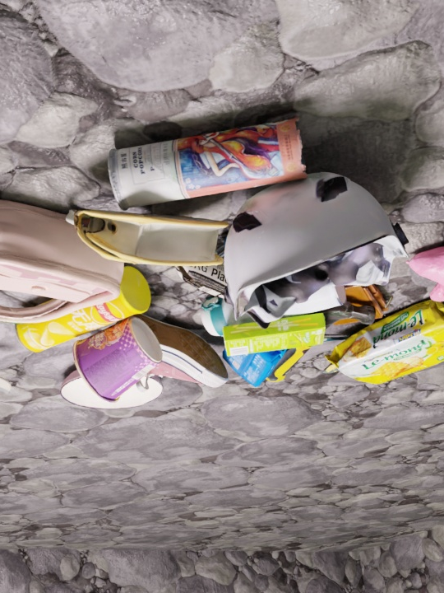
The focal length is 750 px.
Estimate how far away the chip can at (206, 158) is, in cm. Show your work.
Edges: (109, 181), (302, 147)
Actual span across the line of sight ≈ 22.1 cm
Apparent span = √((302 − 109)² + (181 − 147)²) = 196 px
Depth = focal length × actual span ÷ apparent span = 750 × 22.1 ÷ 196 = 84.6 cm
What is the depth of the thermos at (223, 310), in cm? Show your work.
Edges: (201, 320), (335, 287)
Actual span across the line of sight ≈ 21.5 cm
Apparent span = √((335 − 201)² + (320 − 287)²) = 138 px
Depth = focal length × actual span ÷ apparent span = 750 × 21.5 ÷ 138 = 116.8 cm
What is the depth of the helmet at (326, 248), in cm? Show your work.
Edges: (222, 248), (404, 248)
Actual span across the line of sight ≈ 22.3 cm
Apparent span = 404 − 222 = 182 px
Depth = focal length × actual span ÷ apparent span = 750 × 22.3 ÷ 182 = 91.9 cm
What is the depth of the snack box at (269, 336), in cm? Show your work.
Edges: (223, 341), (325, 328)
Actual span across the line of sight ≈ 16.0 cm
Apparent span = √((325 − 223)² + (341 − 328)²) = 103 px
Depth = focal length × actual span ÷ apparent span = 750 × 16.0 ÷ 103 = 116.5 cm
